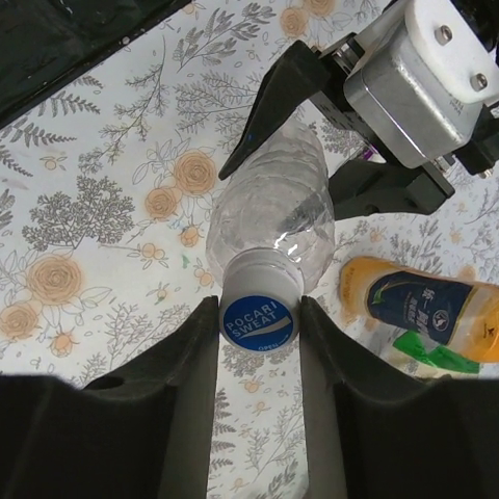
Q: Would the cloth @ (71, 222) come within reach after the fingertips travel 300 millimeters straight toward it?
[A] Yes
[B] No
A: [A]
Q: Horizontal direction for moving the juice bottle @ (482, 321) to the cloth @ (71, 222)? (left/right)
[A] left
[B] right
A: [A]
Q: Which direction on screen, down or up, brings the cloth @ (71, 222) to the juice bottle?
[A] down
[B] up
A: [A]
Q: Would advancing the gripper 40 millimeters along its pointing direction carry the fingertips beyond the point level with the juice bottle?
[A] No
[B] Yes
A: [A]
